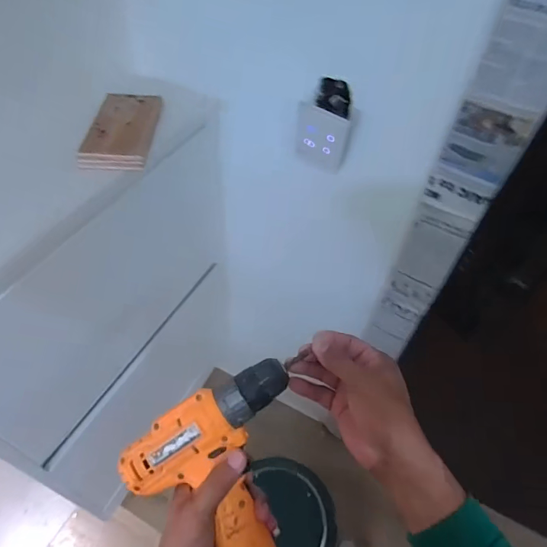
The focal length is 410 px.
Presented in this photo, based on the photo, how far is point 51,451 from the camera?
0.724 metres

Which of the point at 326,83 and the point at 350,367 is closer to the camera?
the point at 350,367

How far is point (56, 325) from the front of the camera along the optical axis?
65.7 centimetres

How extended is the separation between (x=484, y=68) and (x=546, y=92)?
0.076 metres

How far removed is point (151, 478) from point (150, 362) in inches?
21.09

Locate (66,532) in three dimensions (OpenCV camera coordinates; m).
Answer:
(-0.634, 0.792, 1.242)

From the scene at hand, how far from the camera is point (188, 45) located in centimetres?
75.6

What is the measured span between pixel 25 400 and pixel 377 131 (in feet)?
2.555

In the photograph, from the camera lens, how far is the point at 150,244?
2.608ft

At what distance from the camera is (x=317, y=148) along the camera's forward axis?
682 mm

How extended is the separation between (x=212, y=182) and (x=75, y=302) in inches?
14.29

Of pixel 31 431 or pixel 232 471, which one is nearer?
pixel 232 471

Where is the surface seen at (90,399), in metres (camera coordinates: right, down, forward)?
(-0.352, 0.242, 0.782)

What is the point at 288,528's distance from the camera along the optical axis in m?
1.032

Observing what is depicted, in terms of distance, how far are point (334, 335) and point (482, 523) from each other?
8.16 inches

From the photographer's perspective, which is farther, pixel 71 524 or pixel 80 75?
pixel 71 524

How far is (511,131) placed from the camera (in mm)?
529

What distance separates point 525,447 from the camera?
1665 mm

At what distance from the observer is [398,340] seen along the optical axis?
0.941 metres

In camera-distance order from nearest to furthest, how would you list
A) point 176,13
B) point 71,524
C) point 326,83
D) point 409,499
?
point 409,499 < point 326,83 < point 176,13 < point 71,524

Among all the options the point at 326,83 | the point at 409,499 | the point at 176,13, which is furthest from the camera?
the point at 176,13

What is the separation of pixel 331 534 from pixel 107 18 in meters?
1.196

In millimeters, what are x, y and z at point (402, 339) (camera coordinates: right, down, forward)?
(296, 152, 934)
